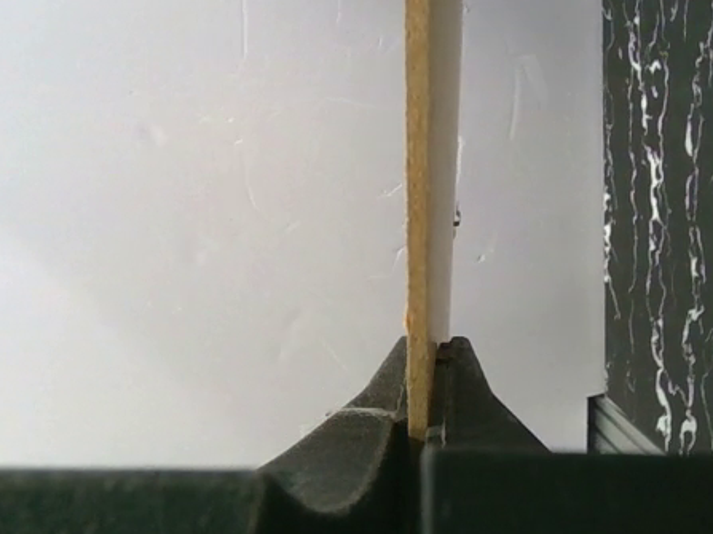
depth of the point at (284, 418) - 705 mm.
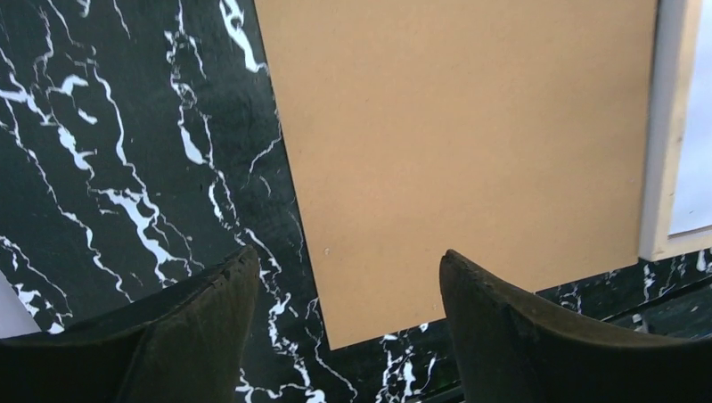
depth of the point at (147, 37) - 238 mm.
